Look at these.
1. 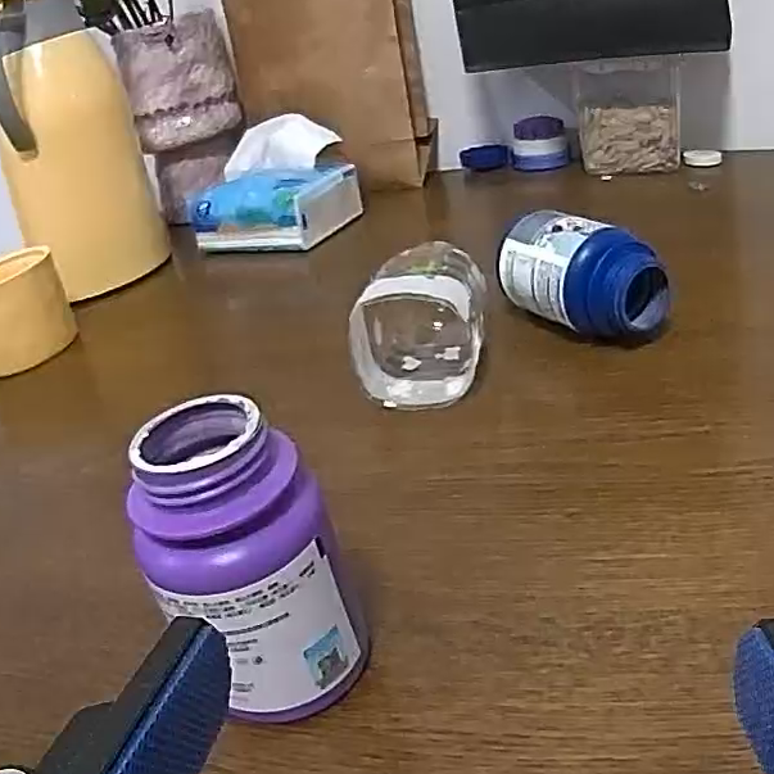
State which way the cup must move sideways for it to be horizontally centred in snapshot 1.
right
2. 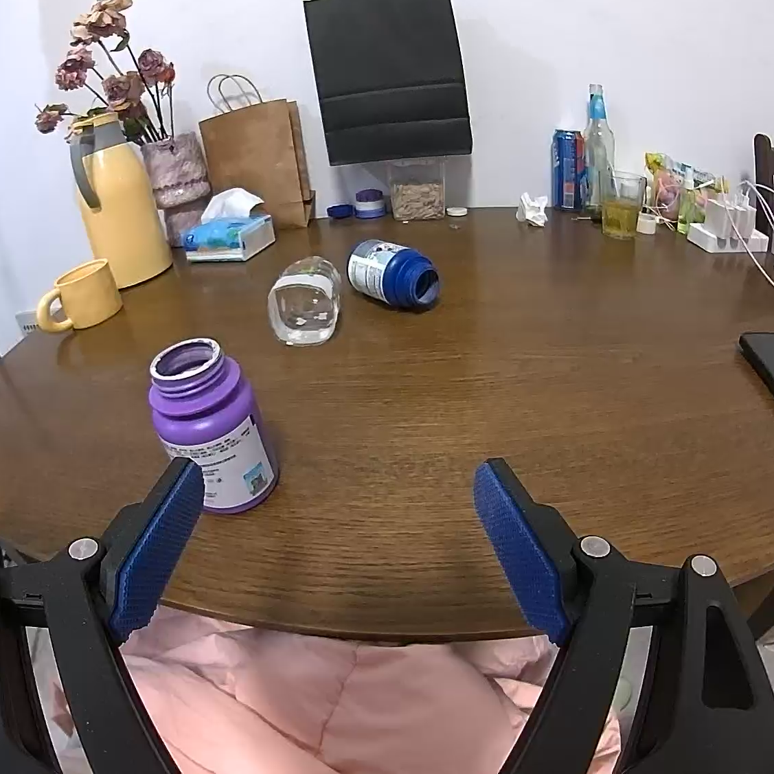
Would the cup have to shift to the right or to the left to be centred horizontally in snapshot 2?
right
